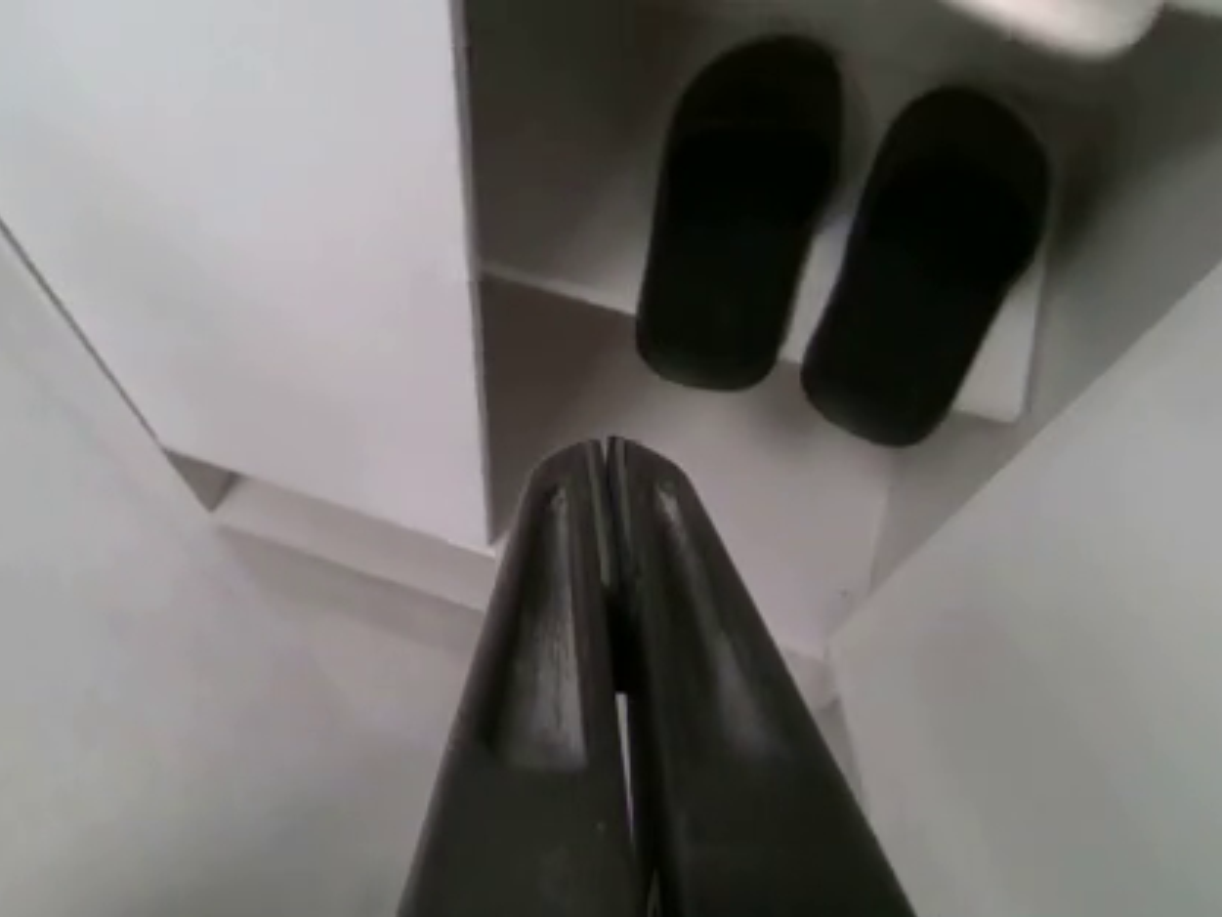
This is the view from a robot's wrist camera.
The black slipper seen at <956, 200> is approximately 76 millimetres in width.
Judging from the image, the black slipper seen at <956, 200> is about 169 millimetres long.
